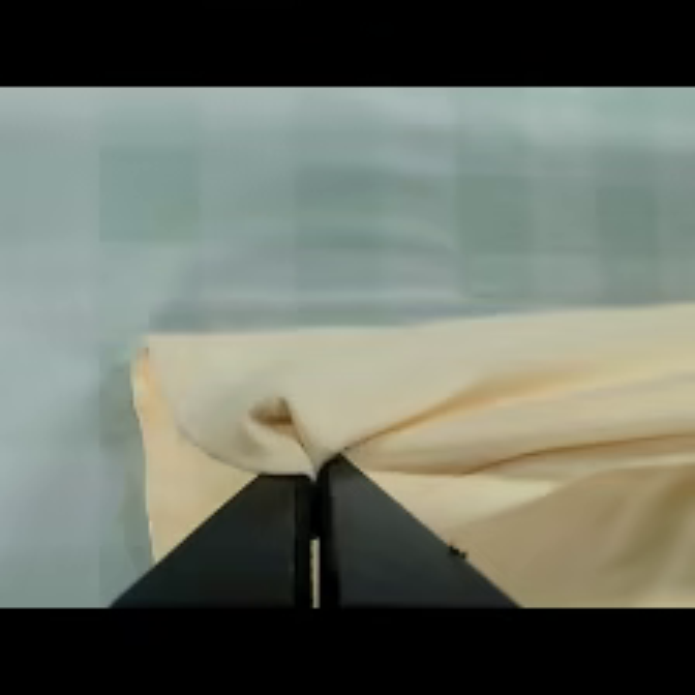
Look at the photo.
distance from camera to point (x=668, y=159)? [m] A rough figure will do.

Point (x=668, y=159) sits about 0.39 m away.

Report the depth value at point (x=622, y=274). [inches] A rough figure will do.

About 15 in from the camera.

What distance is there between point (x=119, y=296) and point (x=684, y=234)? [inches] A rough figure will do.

It comes to 11 in.

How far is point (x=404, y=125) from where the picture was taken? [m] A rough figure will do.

I'd say 0.33 m.

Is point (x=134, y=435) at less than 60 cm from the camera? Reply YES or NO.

YES

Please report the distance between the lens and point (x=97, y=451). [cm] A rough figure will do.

I'd say 27 cm.

